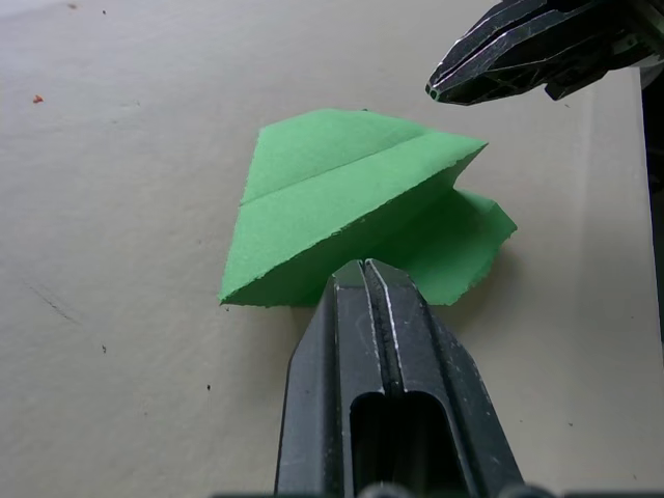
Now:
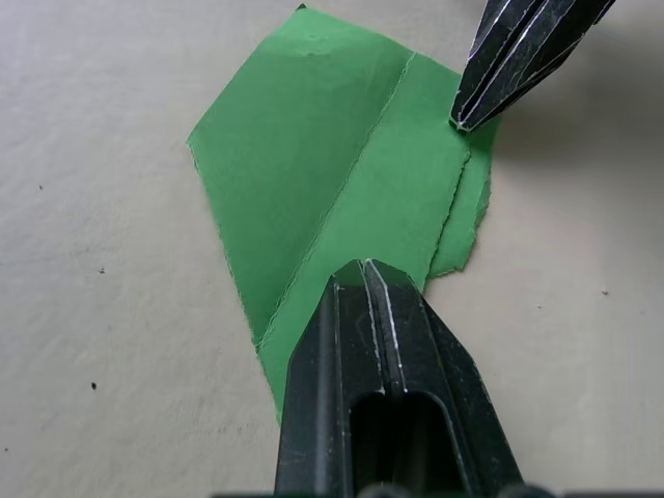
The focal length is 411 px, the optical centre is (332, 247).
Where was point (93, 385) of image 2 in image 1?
[208, 386]
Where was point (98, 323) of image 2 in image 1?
[218, 344]
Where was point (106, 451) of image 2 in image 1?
[208, 435]
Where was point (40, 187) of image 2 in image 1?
[198, 241]
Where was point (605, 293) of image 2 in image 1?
[572, 424]
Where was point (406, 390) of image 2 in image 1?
on the gripper
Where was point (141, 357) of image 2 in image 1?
[242, 376]
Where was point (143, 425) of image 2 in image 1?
[235, 424]
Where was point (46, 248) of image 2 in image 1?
[194, 283]
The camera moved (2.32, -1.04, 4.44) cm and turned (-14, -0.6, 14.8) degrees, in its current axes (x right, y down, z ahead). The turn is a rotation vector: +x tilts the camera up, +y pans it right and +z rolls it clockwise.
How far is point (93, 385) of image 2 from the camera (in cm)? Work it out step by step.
In image 1: (208, 386)
Lens distortion: small
With the camera's turn undone = (208, 386) rotated by (14, 0.6, -14.8) degrees = (244, 306)
Disparity in x = 244 − 93 = 151 px
Pixels from centre = 244 − 332 = -88 px
Depth = (focal length × move right − pixels from centre × move ahead) / disparity = (411 × 2.32 − (-88) × 4.44) / 151 = (953.52 − (-390.72)) / 151 = 1344.24 / 151 = 8.9 cm
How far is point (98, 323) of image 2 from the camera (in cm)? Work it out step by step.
In image 1: (218, 344)
Lens distortion: small
With the camera's turn undone = (218, 344) rotated by (14, 0.6, -14.8) degrees = (241, 267)
Disparity in x = 241 − 98 = 143 px
Pixels from centre = 241 − 332 = -91 px
Depth = (focal length × move right − pixels from centre × move ahead) / disparity = (411 × 2.32 − (-91) × 4.44) / 143 = (953.52 − (-404.04)) / 143 = 1357.56 / 143 = 9.5 cm
